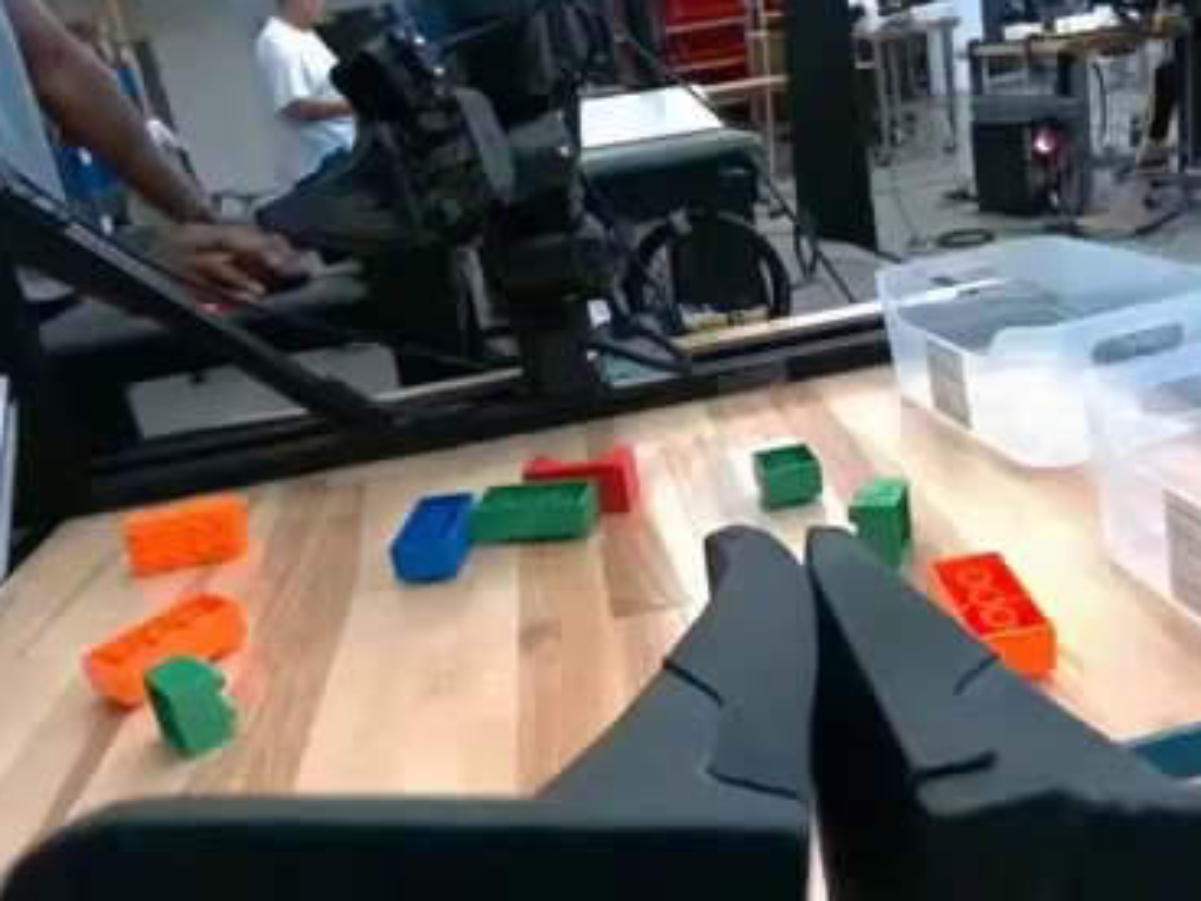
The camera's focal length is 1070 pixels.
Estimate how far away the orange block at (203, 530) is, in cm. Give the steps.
Actual size ≈ 7.1 cm
Edge pixels: (125, 546), (247, 522)
Apparent size = √((247 - 125)² + (546 - 522)²) = 124 px
Depth = focal length · actual size / apparent size = 1070 · 7.1 / 124 = 61.3 cm
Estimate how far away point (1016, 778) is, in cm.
6.0
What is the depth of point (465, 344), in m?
1.027
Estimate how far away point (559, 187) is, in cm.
68.0
